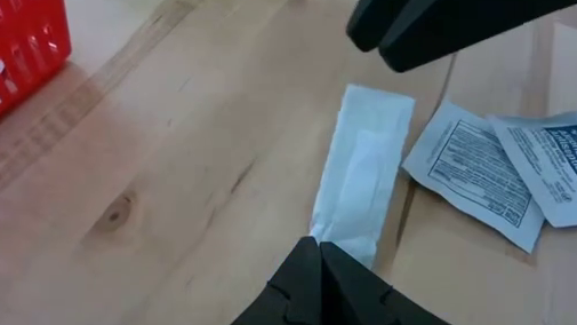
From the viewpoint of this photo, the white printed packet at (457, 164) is 5.4 in away.
